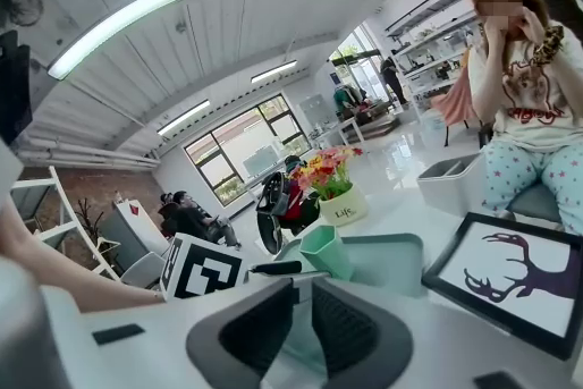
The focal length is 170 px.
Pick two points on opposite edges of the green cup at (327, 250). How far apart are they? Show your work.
Real size: about 10.1 cm
Edges: (309, 232), (352, 274)
Size in pixels = sqrt((352 - 309)^2 + (274 - 232)^2) = 60 px
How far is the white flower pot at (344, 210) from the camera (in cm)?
43.3
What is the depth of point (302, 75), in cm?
451.3
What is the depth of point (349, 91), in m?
4.613
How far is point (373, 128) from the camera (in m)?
3.805
